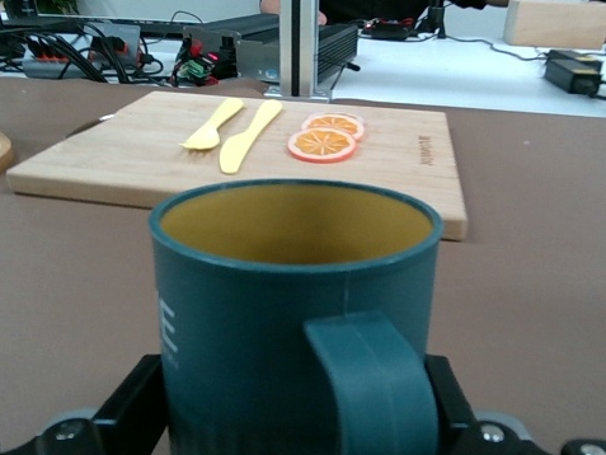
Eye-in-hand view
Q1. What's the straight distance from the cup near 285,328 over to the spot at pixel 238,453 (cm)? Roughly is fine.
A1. 3

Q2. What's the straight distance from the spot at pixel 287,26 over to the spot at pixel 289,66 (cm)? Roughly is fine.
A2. 5

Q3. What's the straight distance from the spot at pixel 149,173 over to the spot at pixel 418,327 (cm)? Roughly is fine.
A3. 29

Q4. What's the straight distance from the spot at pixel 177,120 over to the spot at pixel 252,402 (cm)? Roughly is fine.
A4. 40

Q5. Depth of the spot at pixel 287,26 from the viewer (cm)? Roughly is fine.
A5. 55

